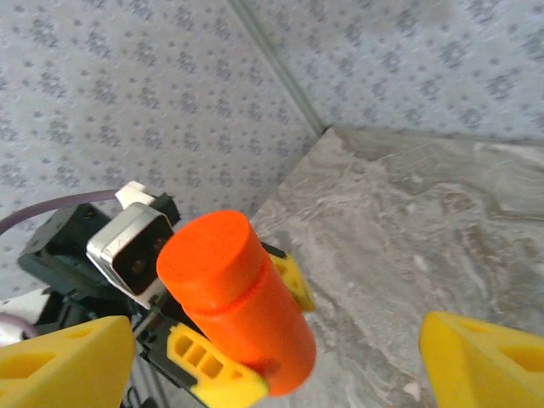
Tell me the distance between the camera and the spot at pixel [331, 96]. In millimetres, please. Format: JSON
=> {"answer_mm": 825}
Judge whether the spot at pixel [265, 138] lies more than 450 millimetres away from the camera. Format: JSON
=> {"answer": true}
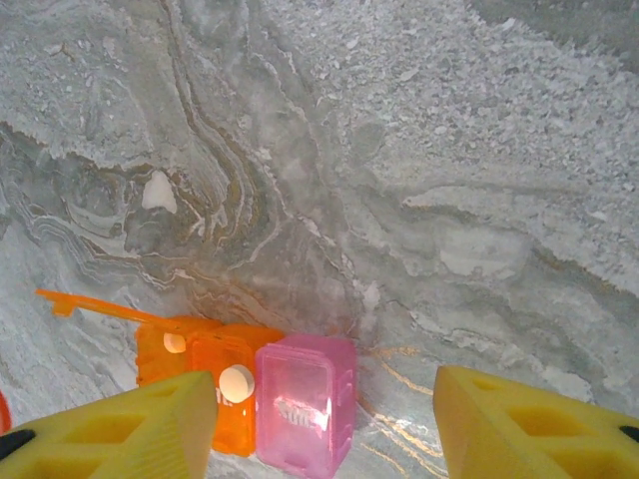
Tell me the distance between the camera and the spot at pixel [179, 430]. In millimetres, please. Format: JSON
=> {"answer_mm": 72}
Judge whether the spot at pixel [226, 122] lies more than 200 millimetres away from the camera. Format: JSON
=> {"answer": false}
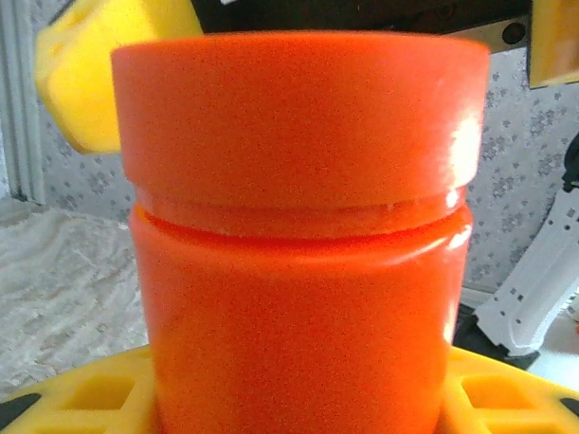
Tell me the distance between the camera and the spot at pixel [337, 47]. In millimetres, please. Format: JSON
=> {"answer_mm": 35}
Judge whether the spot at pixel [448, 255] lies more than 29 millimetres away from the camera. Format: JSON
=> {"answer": true}
